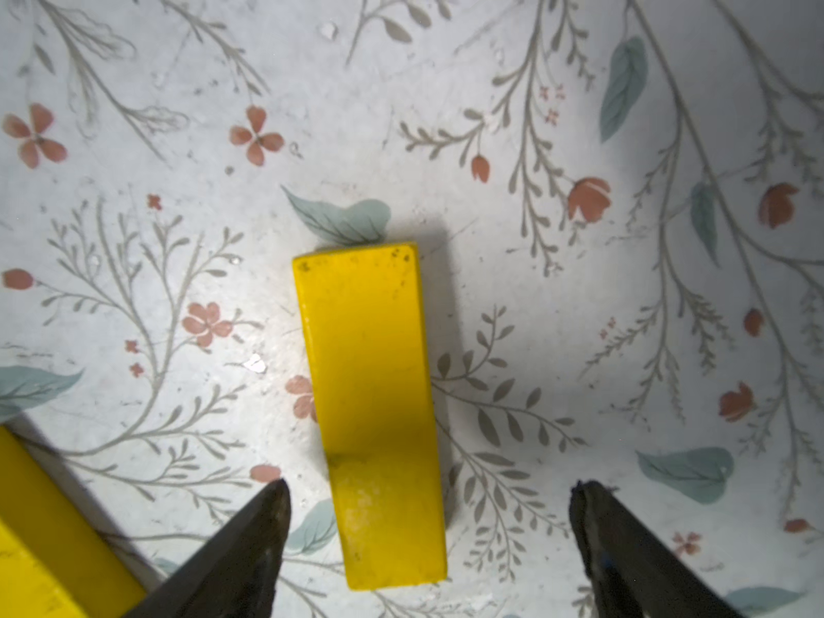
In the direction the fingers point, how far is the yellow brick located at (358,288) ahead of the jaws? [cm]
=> Approx. 1.1cm.
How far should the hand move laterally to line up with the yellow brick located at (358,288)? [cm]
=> Left: 2.0cm.
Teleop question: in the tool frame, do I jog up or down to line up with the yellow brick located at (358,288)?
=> Up.
